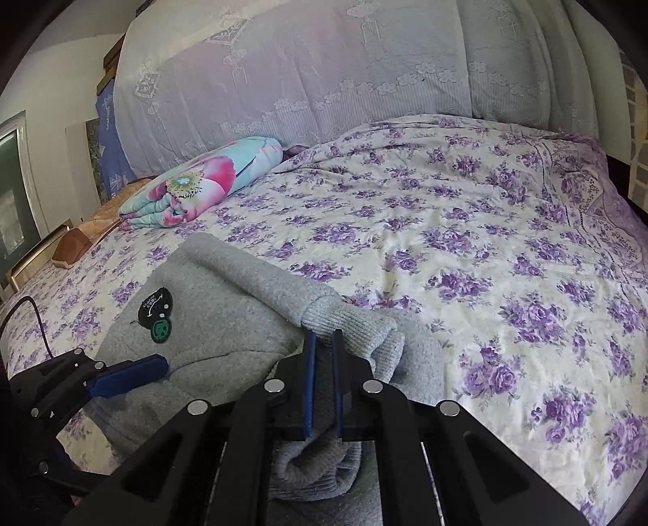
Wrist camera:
quick q: the rolled floral blanket under 30 centimeters from the cam? (Y/N)
N
quick check: the spot at pixel [439, 153] or the spot at pixel [418, 274] closer to cam?
the spot at pixel [418, 274]
